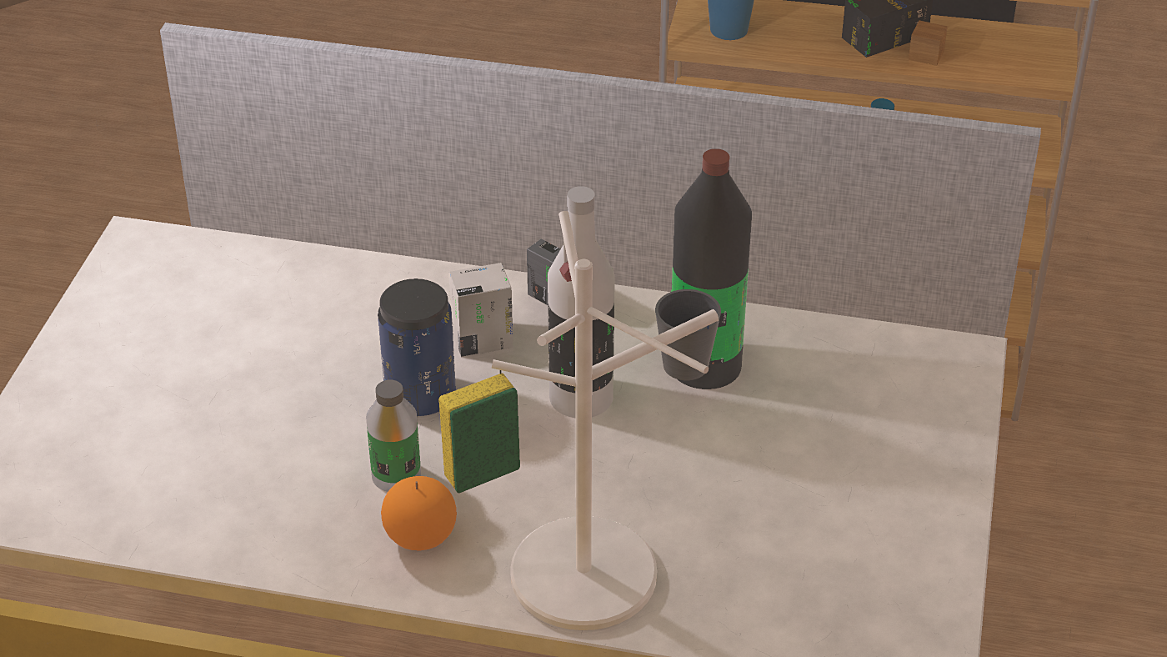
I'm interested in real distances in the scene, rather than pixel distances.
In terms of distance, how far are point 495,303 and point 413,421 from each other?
0.783ft

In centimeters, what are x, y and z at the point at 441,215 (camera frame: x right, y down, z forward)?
(-20.2, -16.0, 289.6)

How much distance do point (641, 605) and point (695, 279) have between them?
39.2cm

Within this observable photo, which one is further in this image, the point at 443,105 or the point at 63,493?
the point at 443,105

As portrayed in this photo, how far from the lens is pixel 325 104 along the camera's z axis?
281.1 cm

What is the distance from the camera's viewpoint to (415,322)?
230.2cm

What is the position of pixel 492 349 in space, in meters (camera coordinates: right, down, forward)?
(-0.111, 0.026, 2.484)

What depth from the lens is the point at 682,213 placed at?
7.544 feet

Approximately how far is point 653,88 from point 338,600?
0.862m

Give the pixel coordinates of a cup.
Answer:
(693, 343)

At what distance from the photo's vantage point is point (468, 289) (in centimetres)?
242.5

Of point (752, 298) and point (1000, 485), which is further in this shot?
point (1000, 485)

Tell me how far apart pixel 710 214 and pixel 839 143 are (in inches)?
17.88

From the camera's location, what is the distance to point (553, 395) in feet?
7.867

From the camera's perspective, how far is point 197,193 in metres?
2.966

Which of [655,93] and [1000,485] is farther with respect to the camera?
[1000,485]

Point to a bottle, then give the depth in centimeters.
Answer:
[393, 436], 224.8 centimeters

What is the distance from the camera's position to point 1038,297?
3489 millimetres

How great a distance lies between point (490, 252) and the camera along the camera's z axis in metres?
2.921
